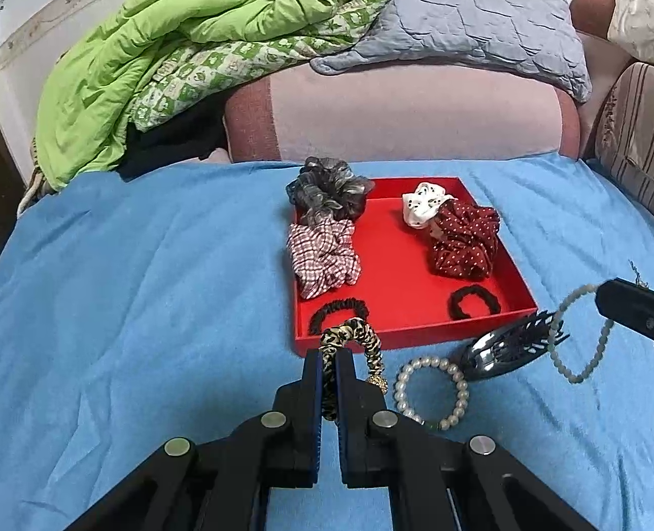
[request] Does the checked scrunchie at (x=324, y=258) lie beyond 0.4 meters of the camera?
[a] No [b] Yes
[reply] a
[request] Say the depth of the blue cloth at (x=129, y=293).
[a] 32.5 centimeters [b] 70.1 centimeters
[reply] a
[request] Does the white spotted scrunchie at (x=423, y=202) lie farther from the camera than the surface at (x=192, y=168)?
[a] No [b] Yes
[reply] a
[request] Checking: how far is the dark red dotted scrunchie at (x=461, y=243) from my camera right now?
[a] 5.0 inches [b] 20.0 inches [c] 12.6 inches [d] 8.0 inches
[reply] c
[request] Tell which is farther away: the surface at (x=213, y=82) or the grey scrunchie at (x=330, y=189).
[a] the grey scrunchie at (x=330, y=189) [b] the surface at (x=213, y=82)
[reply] b
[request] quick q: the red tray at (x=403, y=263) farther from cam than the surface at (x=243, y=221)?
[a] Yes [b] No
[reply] b
